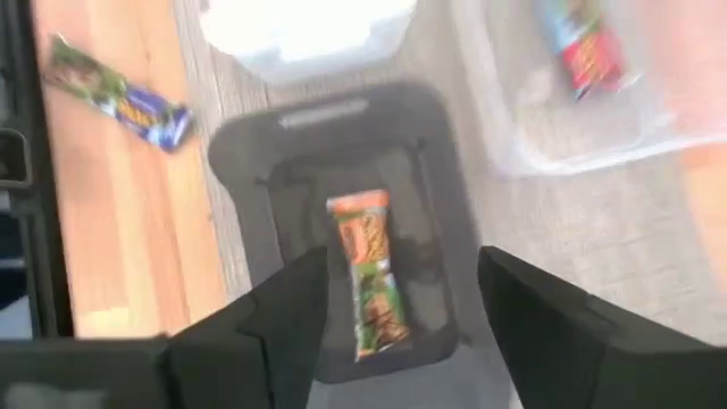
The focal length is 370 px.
The orange-green bar at (369, 285) is how far from the camera? Use inches. A rough figure will do.
Estimated at 10 inches.
How much distance separates the camera from the spot at (601, 180)? Use inches. A rough figure will do.
Roughly 11 inches.
Depth estimate for the spot at (211, 284), please. Use inches. A rough figure will do.
Depth: 11 inches.
So how far away from us is the spot at (702, 249) in this picture? Use inches. A rough figure will do.
Looks like 11 inches.
Distance of the spot at (212, 233) from the lens? Use inches. A rough figure will do.
Roughly 11 inches.
The spot at (111, 260) is how far from the camera? Use inches. A rough figure will do.
It's about 11 inches away.
Please tell me the depth of the spot at (521, 207) as seen from the camera. Use inches. A rough figure will do.
That's 11 inches.
